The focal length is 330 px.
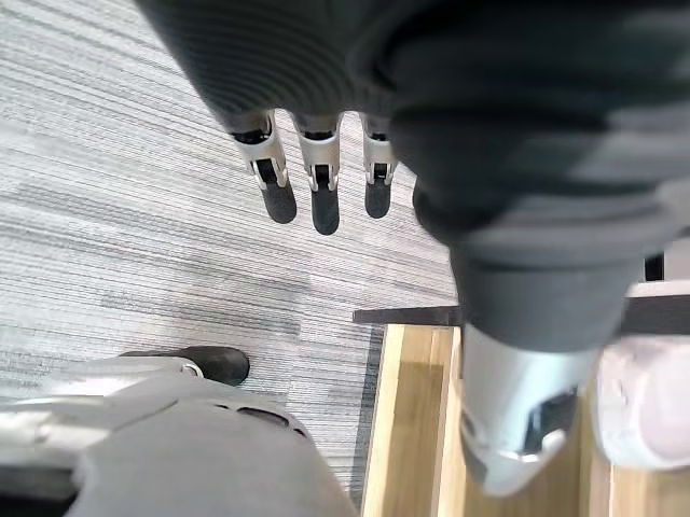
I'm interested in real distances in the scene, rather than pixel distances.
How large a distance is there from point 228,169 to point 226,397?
1.459 feet

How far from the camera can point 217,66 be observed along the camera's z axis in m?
0.07

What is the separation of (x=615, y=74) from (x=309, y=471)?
135 millimetres

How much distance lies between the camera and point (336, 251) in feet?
1.94

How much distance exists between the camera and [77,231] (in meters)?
0.45

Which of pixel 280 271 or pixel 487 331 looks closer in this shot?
pixel 487 331

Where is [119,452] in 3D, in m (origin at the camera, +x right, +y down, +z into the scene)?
(-0.072, 0.057, 0.100)

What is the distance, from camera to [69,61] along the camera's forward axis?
0.47 m

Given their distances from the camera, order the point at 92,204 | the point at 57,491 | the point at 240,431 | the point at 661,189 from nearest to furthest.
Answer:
the point at 661,189
the point at 57,491
the point at 240,431
the point at 92,204

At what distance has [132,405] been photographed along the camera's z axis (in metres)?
0.14

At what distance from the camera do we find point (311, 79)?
6.9 centimetres

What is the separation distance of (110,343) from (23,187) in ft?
0.78

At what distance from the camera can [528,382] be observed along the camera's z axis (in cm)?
6.2

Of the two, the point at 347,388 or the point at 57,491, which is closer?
the point at 57,491

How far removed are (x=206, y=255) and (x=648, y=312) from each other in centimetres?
51.7

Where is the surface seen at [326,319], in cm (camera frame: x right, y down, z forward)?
(-4.7, 9.0, 57.0)

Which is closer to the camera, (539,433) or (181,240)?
(539,433)

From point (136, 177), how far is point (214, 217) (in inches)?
4.70

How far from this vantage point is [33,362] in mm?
418

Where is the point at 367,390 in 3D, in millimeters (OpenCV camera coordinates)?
(26, 221, 585)

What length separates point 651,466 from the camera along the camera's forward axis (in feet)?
0.56

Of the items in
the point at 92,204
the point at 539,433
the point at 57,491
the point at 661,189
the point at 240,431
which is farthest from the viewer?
the point at 92,204

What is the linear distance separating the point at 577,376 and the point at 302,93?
0.08 metres
